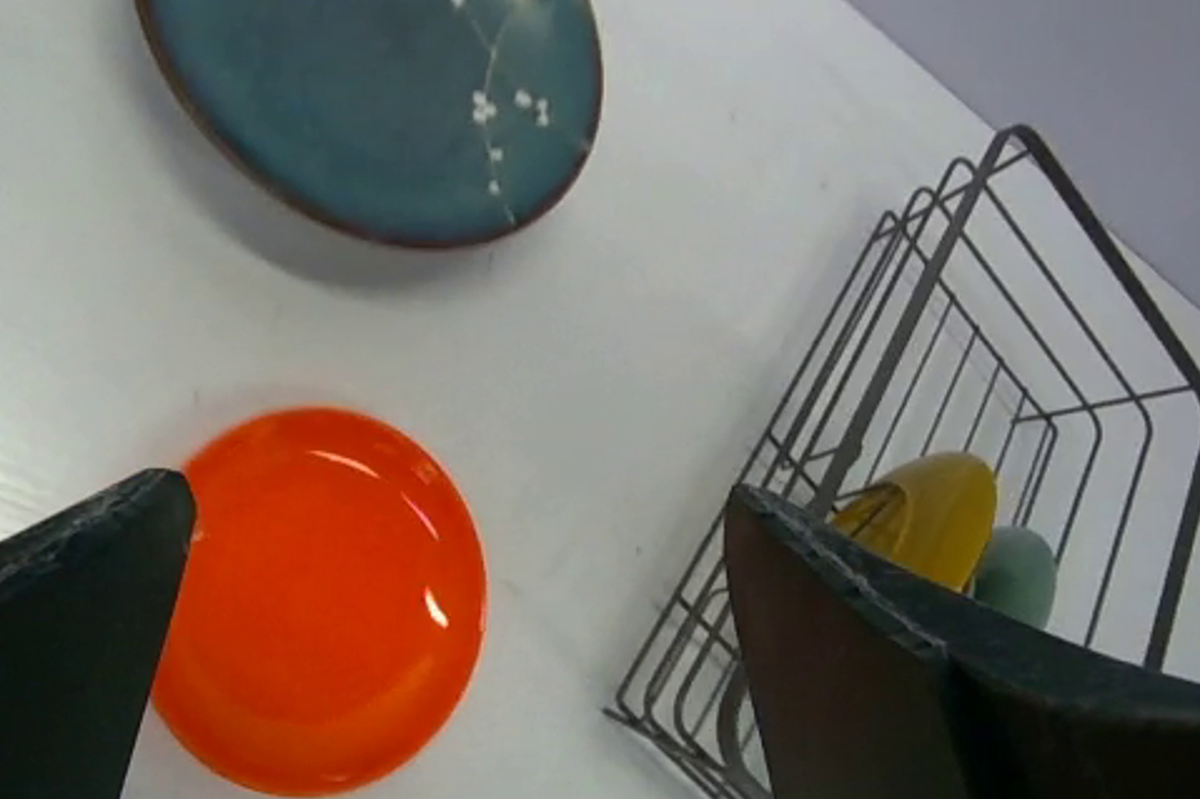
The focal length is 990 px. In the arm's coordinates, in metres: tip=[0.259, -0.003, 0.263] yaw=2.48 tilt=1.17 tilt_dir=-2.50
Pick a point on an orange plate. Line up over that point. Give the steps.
Orange plate: pixel (326, 629)
Spot straight below the gripper: (107, 554)
Offset right in the picture ≈ 0.087 m
Offset up in the picture ≈ -0.027 m
Picture right, in the arm's axes = (cos(yaw), sin(yaw)) = (cos(2.48), sin(2.48)) = (-0.789, 0.614)
Picture up, in the arm's axes = (-sin(yaw), cos(yaw)) = (-0.614, -0.789)
Move = offset right × picture right + offset up × picture up = 0.087 × (-0.789, 0.614) + (-0.027) × (-0.614, -0.789) = (-0.052, 0.075) m
Target = tip + move = (0.259, -0.003) + (-0.052, 0.075) = (0.207, 0.072) m
Distance to move = √((-0.052)² + 0.075²) = 0.091 m
Lined up to begin with (within 0.02 m)? 0.091 ≥ 0.02, so no
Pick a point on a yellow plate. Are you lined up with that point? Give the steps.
Yellow plate: pixel (923, 517)
Spot straight below the gripper: (107, 554)
Offset right in the picture ≈ 0.318 m
Offset up in the picture ≈ 0.023 m
Picture right, in the arm's axes = (cos(yaw), sin(yaw)) = (cos(2.48), sin(2.48)) = (-0.789, 0.614)
Picture up, in the arm's axes = (-sin(yaw), cos(yaw)) = (-0.614, -0.789)
Move = offset right × picture right + offset up × picture up = 0.318 × (-0.789, 0.614) + 0.023 × (-0.614, -0.789) = (-0.265, 0.177) m
Target = tip + move = (0.259, -0.003) + (-0.265, 0.177) = (-0.006, 0.174) m
Distance to move = √((-0.265)² + 0.177²) = 0.319 m
Lined up (within 0.02 m)? 0.319 ≥ 0.02, so no
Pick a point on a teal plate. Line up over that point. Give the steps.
Teal plate: pixel (367, 6)
Spot straight below the gripper: (107, 554)
Offset right in the picture ≈ 0.079 m
Offset up in the picture ≈ 0.237 m
Picture right, in the arm's axes = (cos(yaw), sin(yaw)) = (cos(2.48), sin(2.48)) = (-0.789, 0.614)
Picture up, in the arm's axes = (-sin(yaw), cos(yaw)) = (-0.614, -0.789)
Move = offset right × picture right + offset up × picture up = 0.079 × (-0.789, 0.614) + 0.237 × (-0.614, -0.789) = (-0.208, -0.138) m
Target = tip + move = (0.259, -0.003) + (-0.208, -0.138) = (0.051, -0.141) m
Distance to move = √((-0.208)² + (-0.138)²) = 0.250 m
Lined up to begin with (within 0.02 m)? 0.250 ≥ 0.02, so no
